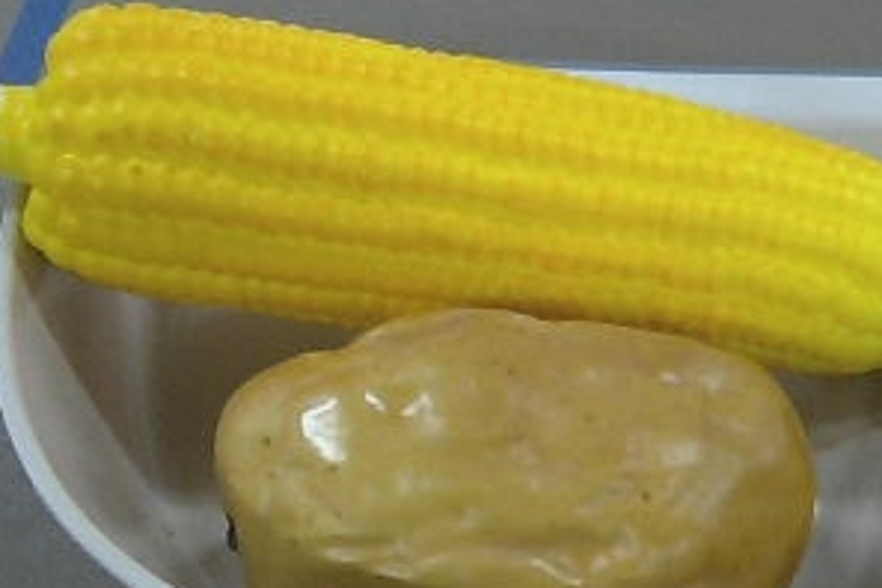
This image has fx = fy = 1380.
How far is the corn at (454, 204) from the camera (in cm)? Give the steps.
Physical size ≈ 4.0 cm
Edges: (439, 308), (475, 61)
Apparent size = sqrt((475 - 439)^2 + (308 - 61)^2) = 250 px
Depth = focal length * physical size / apparent size = 1380 * 4.0 / 250 = 22.1 cm
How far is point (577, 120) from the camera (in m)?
0.22
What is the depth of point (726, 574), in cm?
20.5
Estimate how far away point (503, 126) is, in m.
0.21
